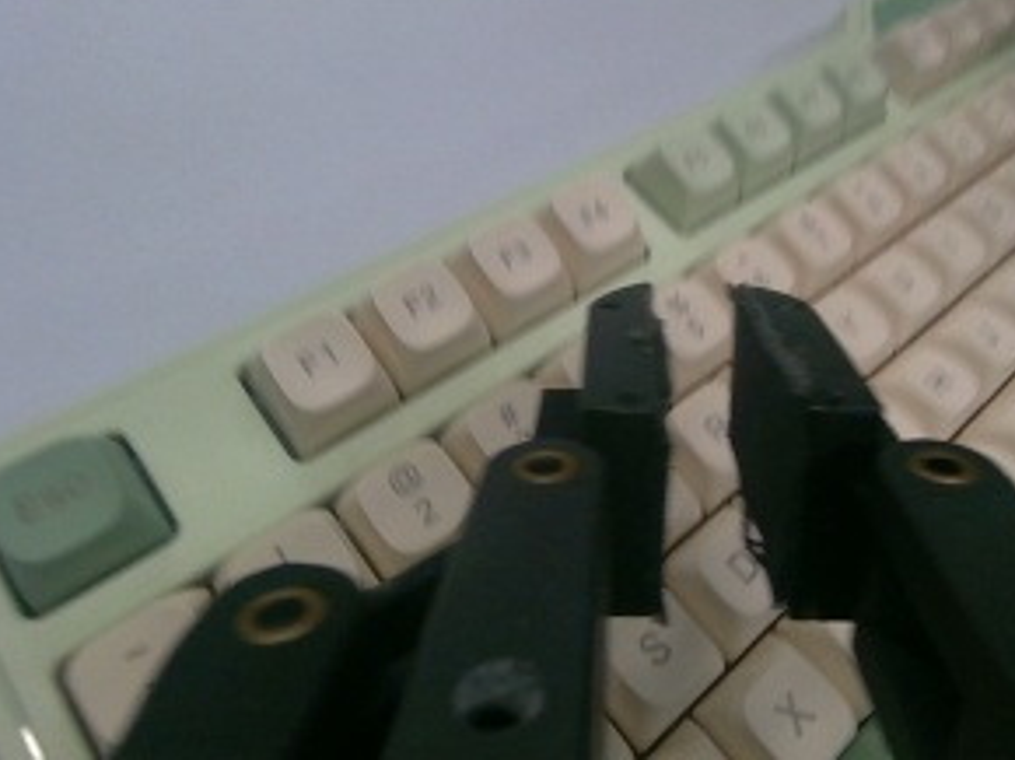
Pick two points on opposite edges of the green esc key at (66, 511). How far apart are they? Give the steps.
True size ≈ 1.8 cm
Endpoints: (34, 454), (103, 576)
Size in the image = sqrt((103 - 34)^2 + (576 - 454)^2) = 140 px
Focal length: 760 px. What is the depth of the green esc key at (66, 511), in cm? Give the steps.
Depth = focal length * true size / size in the image = 760 * 1.8 / 140 = 9.8 cm
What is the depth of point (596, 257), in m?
0.141
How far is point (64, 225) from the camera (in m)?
0.169
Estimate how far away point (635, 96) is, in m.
0.229
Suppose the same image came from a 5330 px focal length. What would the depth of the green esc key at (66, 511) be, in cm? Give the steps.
Depth = focal length * true size / size in the image = 5330 * 1.8 / 140 = 68.5 cm
